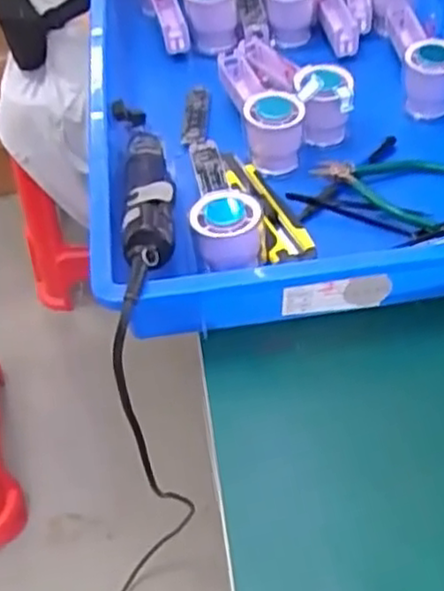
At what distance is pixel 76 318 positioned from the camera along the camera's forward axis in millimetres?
1669

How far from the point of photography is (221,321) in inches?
21.59

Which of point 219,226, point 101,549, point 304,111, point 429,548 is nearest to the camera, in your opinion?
point 429,548

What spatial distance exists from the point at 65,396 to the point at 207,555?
0.66m

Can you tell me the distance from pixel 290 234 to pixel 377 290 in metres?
0.10

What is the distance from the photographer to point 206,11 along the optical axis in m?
0.78

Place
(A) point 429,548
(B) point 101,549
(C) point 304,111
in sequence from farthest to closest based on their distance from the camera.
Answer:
(B) point 101,549 > (C) point 304,111 > (A) point 429,548

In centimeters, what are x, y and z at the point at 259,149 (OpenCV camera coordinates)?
(3.5, -13.4, 65.8)

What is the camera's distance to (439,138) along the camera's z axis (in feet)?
2.29

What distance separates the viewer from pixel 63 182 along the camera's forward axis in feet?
4.58

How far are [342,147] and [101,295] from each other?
311 millimetres

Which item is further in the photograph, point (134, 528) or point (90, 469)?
point (90, 469)

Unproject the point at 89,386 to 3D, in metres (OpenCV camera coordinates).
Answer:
(-0.308, 0.216, 1.688)

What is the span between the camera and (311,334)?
0.56 m

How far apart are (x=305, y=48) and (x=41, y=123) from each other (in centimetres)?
68.8

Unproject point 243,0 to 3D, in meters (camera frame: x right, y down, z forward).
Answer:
(0.026, -0.331, 0.816)

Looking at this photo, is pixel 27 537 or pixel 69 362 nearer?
pixel 27 537

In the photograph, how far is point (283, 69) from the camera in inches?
28.15

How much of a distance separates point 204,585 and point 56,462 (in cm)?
67.4

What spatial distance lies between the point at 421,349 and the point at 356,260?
0.10m

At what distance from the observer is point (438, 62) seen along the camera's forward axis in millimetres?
687

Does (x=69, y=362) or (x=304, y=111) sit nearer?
(x=304, y=111)

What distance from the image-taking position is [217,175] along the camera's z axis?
638mm
